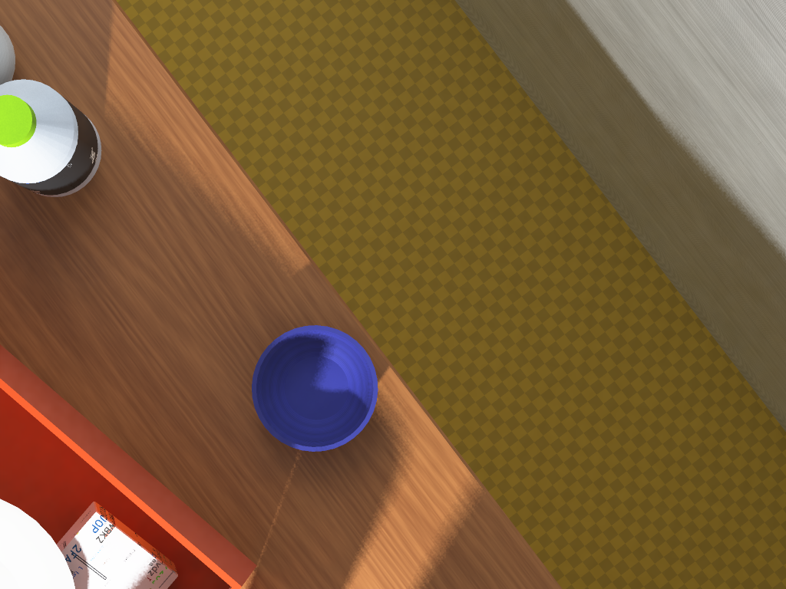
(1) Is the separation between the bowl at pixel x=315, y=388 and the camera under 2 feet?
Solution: No
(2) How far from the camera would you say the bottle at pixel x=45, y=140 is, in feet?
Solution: 3.6 feet
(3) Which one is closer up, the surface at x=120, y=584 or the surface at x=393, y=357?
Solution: The surface at x=120, y=584
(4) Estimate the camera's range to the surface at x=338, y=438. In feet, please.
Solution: 3.9 feet
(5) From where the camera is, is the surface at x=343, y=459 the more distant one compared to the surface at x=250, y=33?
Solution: No
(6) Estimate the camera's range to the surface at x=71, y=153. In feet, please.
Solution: 3.7 feet
